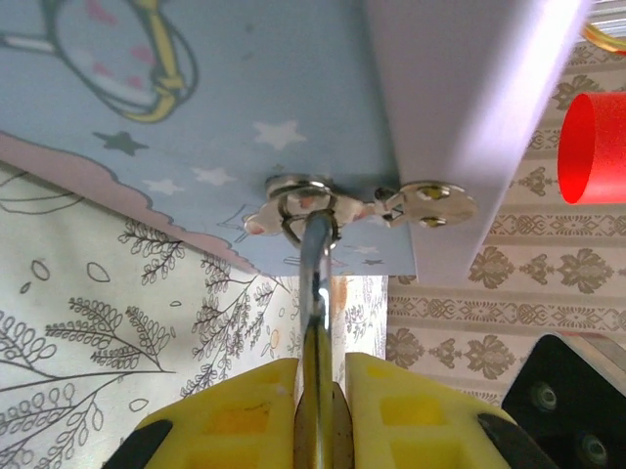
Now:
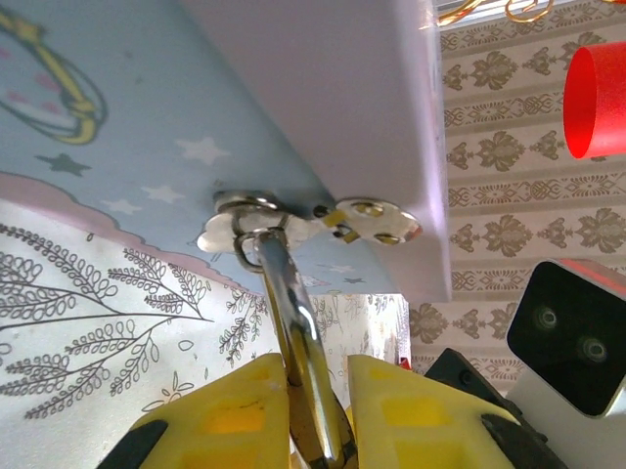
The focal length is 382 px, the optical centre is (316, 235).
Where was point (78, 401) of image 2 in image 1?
out of view
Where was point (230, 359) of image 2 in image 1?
hidden
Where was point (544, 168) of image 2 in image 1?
[531, 203]
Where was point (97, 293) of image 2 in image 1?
[27, 356]
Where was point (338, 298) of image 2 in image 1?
hidden
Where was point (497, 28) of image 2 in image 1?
hidden
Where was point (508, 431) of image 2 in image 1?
on the gripper
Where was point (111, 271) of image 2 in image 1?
[50, 327]
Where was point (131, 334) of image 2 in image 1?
[69, 401]
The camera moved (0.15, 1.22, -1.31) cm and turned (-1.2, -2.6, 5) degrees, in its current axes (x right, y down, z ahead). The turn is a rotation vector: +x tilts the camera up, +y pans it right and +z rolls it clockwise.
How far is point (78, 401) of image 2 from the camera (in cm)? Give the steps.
Match in image 1: out of view, so can't triangulate
Estimated depth ~ 8.0 cm
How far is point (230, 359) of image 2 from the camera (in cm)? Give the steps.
Match in image 1: hidden, so can't triangulate
Estimated depth ~ 13.4 cm
